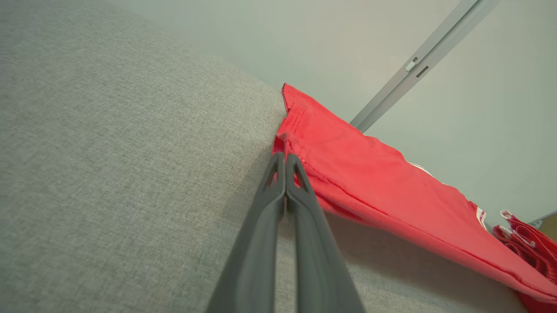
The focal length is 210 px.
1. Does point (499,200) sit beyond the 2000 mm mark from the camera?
no
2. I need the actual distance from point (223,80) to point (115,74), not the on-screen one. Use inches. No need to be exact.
My estimate is 4 in.
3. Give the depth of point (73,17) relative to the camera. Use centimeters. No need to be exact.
It's about 19 cm away.
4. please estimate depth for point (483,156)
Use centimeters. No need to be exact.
Approximately 65 cm.
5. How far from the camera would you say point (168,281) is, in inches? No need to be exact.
I'd estimate 4 in.
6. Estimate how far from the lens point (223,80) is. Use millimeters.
246 mm or so.
